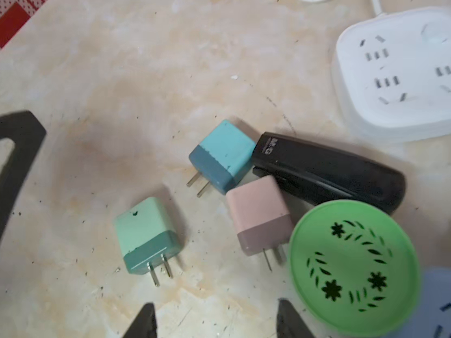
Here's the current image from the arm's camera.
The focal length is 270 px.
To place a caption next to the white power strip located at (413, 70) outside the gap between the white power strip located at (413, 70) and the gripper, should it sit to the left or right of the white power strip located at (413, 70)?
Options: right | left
right
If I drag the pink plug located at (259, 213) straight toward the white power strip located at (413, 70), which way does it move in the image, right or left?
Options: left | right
right
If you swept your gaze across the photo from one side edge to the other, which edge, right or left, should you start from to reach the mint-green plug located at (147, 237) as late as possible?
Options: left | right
right
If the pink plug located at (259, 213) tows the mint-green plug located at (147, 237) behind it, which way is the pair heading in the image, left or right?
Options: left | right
right
